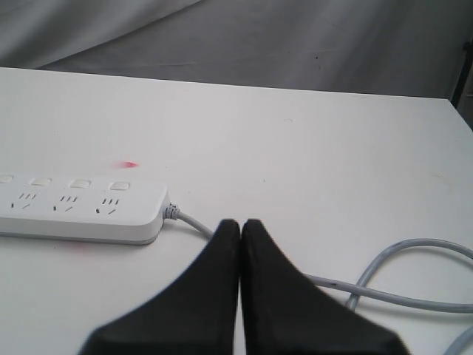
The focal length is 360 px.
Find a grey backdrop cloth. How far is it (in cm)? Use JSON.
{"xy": [397, 47], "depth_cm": 113.4}
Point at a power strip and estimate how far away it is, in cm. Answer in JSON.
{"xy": [106, 210], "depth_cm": 34.9}
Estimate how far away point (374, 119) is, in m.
0.590
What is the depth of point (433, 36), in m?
1.102
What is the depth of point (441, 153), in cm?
50.9
